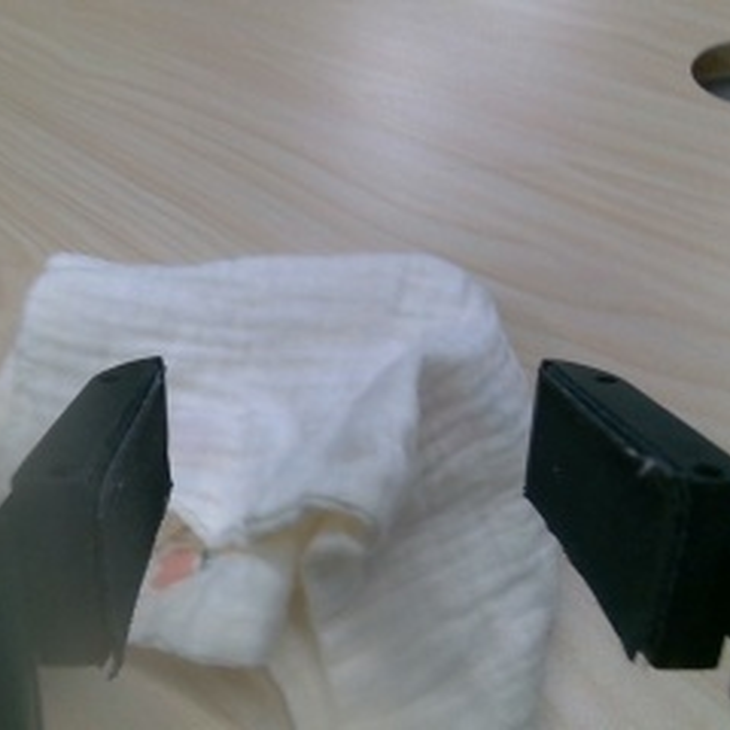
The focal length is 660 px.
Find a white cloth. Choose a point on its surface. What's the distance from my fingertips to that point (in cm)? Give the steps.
Where the fingertips would meet: at (343, 402), depth ~ 11.2 cm
White cloth: at (436, 552), depth ~ 18.1 cm
Forward = object depth - fingertip depth = 18.1 - 11.2 = 6.9 cm
Right of the fingertips ~ 3.1 cm
Down from the fingertips ~ 4.5 cm
Straight-line distance = sqrt(forward**2 + right**2 + down**2) = sqrt(6.9**2 + 3.1**2 + 4.5**2) = 8.8 cm
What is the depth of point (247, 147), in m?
0.297
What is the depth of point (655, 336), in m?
0.212
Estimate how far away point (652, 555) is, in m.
0.070
